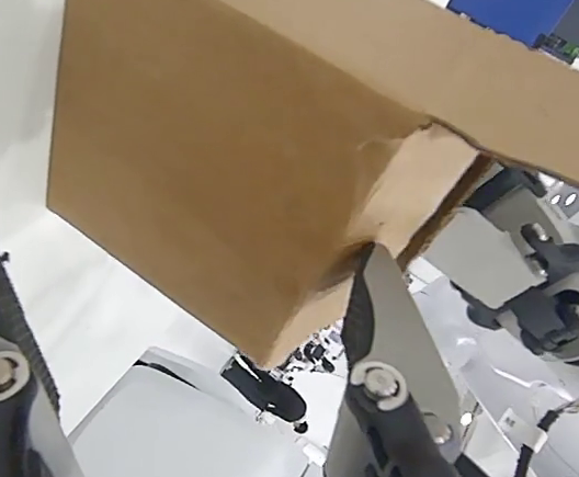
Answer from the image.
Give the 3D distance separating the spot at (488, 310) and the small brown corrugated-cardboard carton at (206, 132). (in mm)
144 millimetres.
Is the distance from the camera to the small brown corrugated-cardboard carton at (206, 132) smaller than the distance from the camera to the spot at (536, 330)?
Yes.
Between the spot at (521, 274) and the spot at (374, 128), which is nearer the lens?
The spot at (374, 128).
